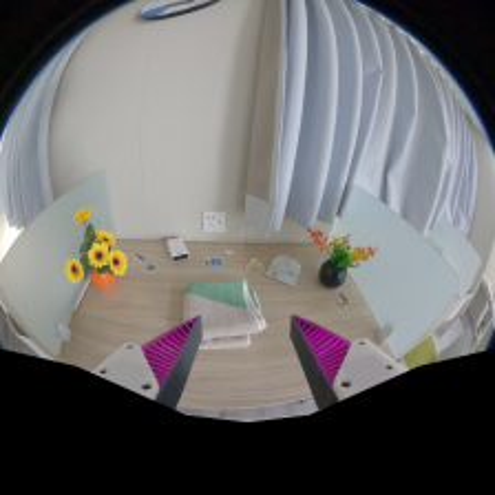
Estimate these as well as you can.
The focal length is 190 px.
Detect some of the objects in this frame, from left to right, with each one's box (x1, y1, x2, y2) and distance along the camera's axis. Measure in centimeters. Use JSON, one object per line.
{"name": "yellow artificial sunflower", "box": [88, 243, 108, 267], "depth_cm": 39.6}
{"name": "orange vase", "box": [91, 270, 115, 289], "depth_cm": 46.8}
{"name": "yellow artificial sunflower", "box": [95, 230, 115, 247], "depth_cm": 45.6}
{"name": "yellow artificial sunflower", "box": [110, 250, 128, 276], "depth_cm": 44.8}
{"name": "white rectangular box", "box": [168, 239, 190, 261], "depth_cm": 67.7}
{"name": "folded green and white towel", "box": [183, 281, 267, 349], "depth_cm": 47.6}
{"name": "white wall socket", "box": [203, 212, 225, 232], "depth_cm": 73.7}
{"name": "black vase", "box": [320, 261, 347, 287], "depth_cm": 61.6}

